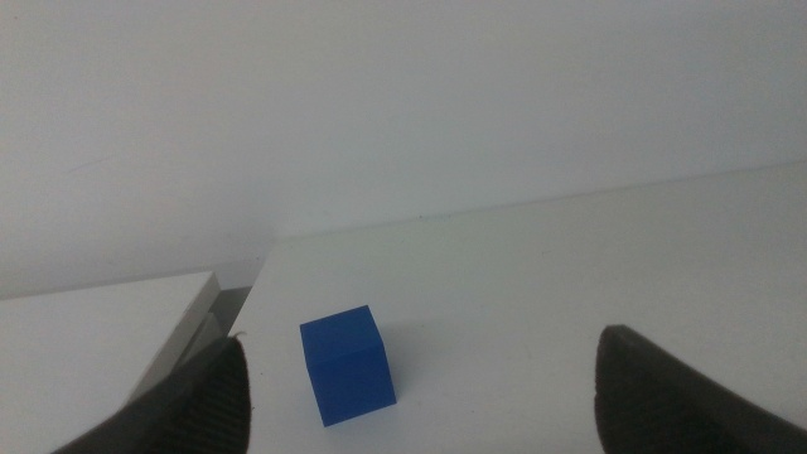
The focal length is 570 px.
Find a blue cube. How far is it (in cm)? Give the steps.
Pixel: (343, 344)
Edges: (333, 316), (362, 414)
Span in pixels = √((362 − 333)² + (414 − 316)²) = 102 px
Physical span ≈ 6.8 cm
Depth = focal length × physical span ÷ span in pixels = 570 × 6.8 ÷ 102 = 38.0 cm
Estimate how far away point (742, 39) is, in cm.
55.6
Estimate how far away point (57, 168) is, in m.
0.63
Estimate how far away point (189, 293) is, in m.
0.59
